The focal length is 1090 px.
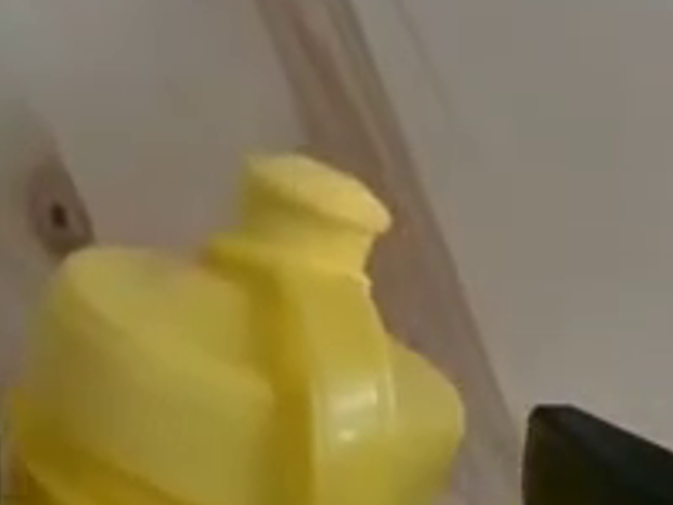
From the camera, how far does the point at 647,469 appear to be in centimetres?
9.4

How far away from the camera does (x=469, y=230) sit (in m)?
0.155

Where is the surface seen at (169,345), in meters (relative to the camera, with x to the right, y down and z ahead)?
(-0.016, 0.009, 0.102)

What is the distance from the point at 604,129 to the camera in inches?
6.05

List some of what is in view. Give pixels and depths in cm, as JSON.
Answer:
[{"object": "cap", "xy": [257, 456], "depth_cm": 10.1}]

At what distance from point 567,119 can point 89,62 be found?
65 millimetres

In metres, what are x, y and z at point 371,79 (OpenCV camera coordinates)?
(0.004, -0.023, 0.150)

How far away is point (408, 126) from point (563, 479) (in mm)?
63

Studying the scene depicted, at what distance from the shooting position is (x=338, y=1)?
0.147 metres

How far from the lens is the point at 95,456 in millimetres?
103

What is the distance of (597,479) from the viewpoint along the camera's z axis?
0.312 feet

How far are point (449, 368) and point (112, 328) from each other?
0.222 ft

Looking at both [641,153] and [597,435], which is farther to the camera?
[641,153]

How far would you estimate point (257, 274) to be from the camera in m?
0.108

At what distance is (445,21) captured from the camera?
14.9 cm

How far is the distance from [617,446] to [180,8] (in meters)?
0.082

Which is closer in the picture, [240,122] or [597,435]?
[597,435]
